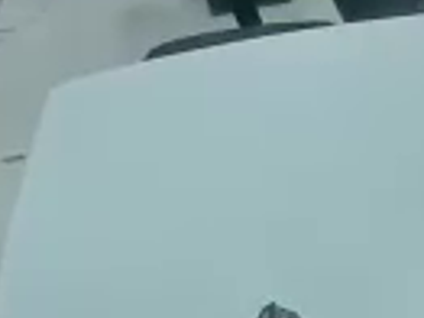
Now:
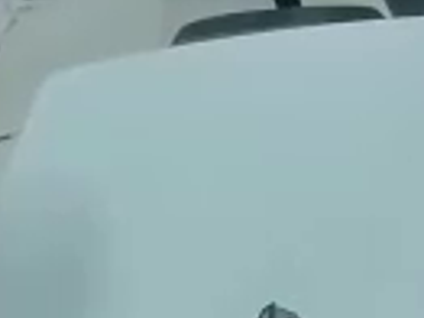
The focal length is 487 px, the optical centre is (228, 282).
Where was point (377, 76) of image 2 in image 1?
[346, 74]
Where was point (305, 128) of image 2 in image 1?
[290, 120]
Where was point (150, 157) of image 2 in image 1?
[156, 153]
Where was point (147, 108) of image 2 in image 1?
[146, 114]
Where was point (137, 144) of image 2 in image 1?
[142, 144]
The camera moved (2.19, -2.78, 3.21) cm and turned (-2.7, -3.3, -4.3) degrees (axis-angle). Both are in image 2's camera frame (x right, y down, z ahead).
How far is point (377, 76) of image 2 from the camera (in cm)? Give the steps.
Same point in image 1: (346, 74)
Lens distortion: too large to triangulate
Depth ≈ 27.9 cm
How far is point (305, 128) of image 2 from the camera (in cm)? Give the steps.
Same point in image 1: (290, 120)
Lens distortion: small
Without the rotation = (290, 120) rotated by (2.7, 3.3, 4.3) degrees = (333, 99)
Disparity in y = 99 − 128 = -29 px
Pixels from centre = 99 − 282 = -183 px
Depth = (focal length × move down − pixels from centre × move ahead) / disparity = (487 × (-2.78) − (-183) × 3.21) / (-29) = (-1353.86 − (-587.43)) / (-29) = -766.43 / (-29) = 26.4 cm
